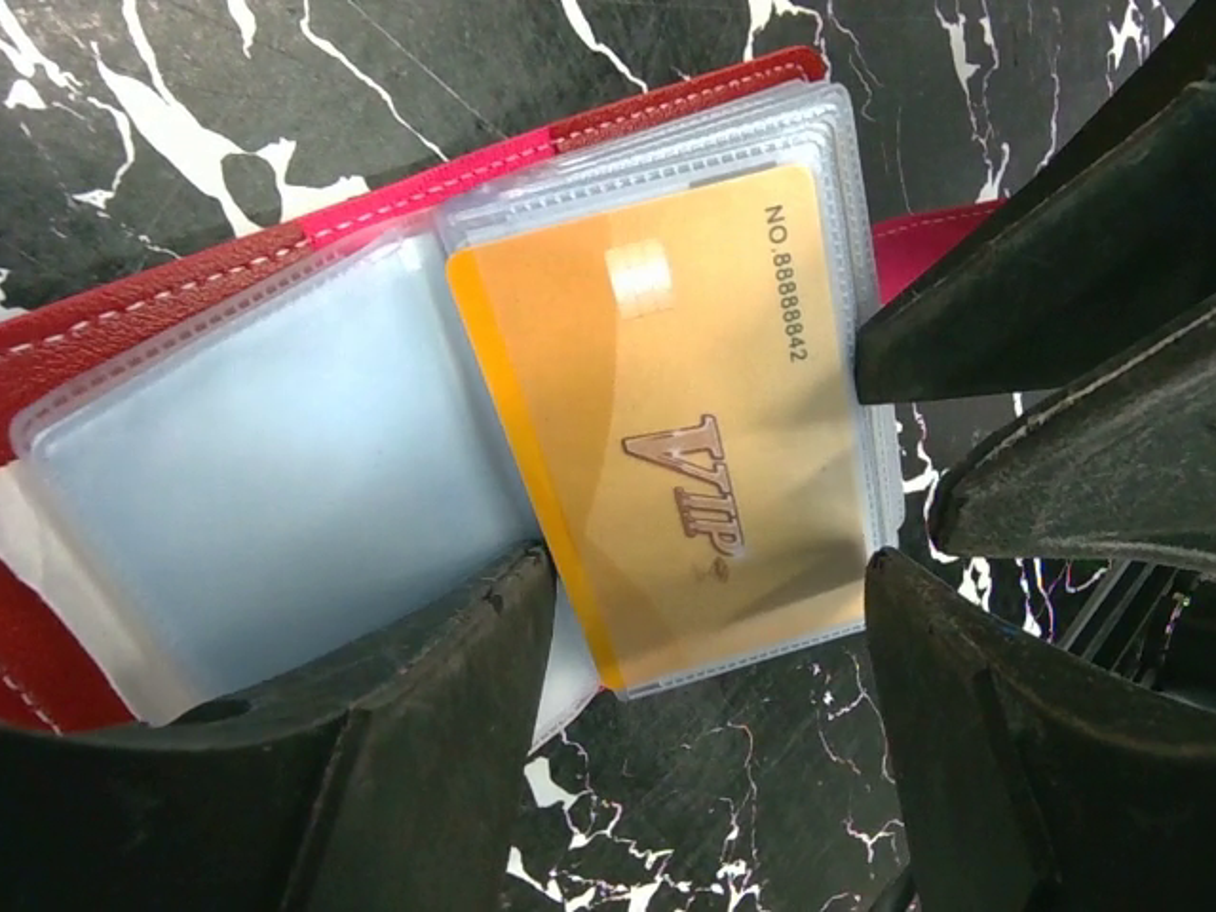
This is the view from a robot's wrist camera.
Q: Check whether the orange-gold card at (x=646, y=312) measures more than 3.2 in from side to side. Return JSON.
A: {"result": false}
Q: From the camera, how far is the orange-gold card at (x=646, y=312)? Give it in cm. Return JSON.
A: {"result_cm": 12.0}
